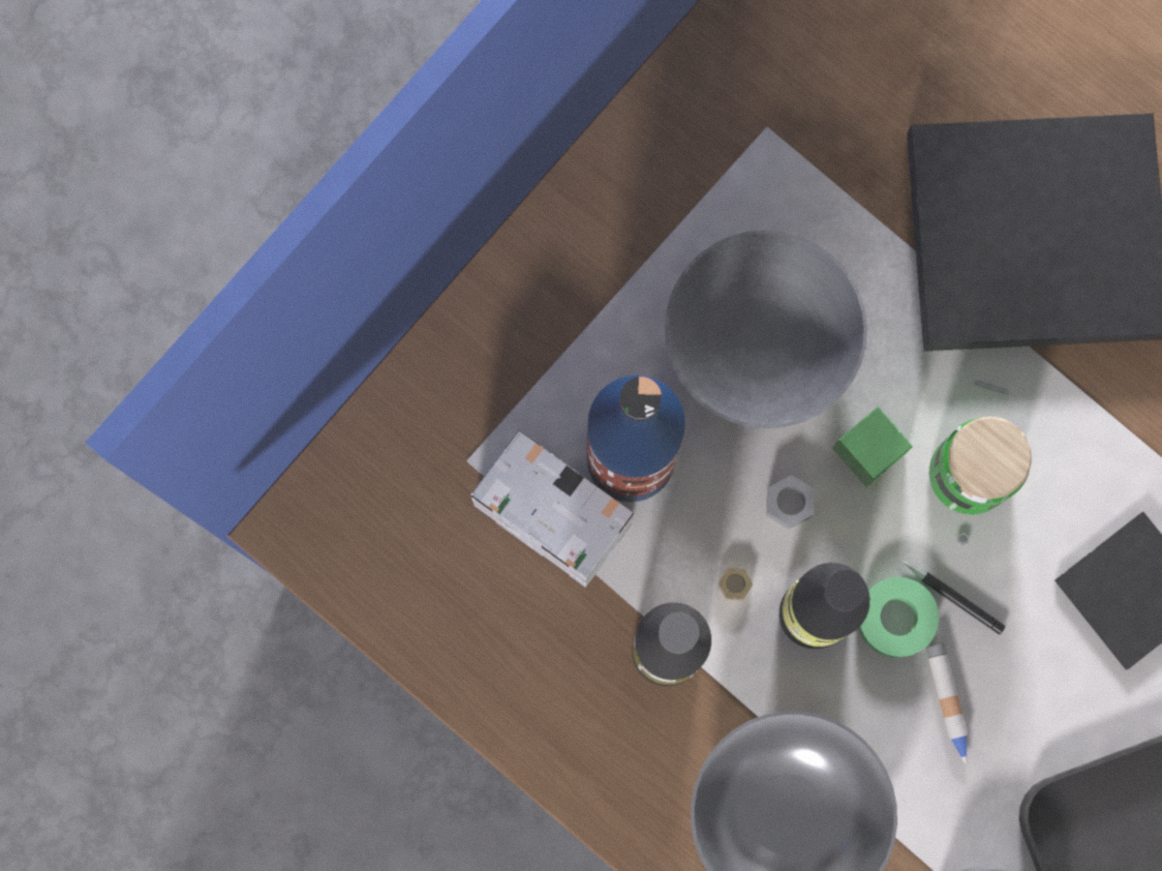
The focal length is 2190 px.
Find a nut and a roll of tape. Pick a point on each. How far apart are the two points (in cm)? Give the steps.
Nut: pixel (798, 488), depth ≈ 186.0 cm
Roll of tape: pixel (919, 608), depth ≈ 184.5 cm
Gap in the image plane ≈ 14.3 cm
Depth gap = 186.0 - 184.5 = 1.5 cm
Total distance = √(gap in the image plane² + depth gap²) = √(14.3² + 1.5²) = 14.4 cm
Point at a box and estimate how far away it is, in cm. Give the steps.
Pixel: (552, 508)
Edge pixels: (493, 465), (611, 551)
Span in pixels = √((611 - 493)² + (551 - 465)²) = 146 px
Real span ≈ 12.0 cm
Depth = focal length × real span / span in pixels = 2190 × 12.0 / 146 = 180.0 cm
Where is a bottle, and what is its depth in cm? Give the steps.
Pixel: (634, 437)
Edge pixels: (587, 438), (682, 438)
Span in pixels = 682 - 587 = 95 px
Real span ≈ 7.3 cm
Depth = focal length × real span / span in pixels = 2190 × 7.3 / 95 = 168.3 cm
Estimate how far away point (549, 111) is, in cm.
197.4
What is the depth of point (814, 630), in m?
1.719
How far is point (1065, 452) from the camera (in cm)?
188.6
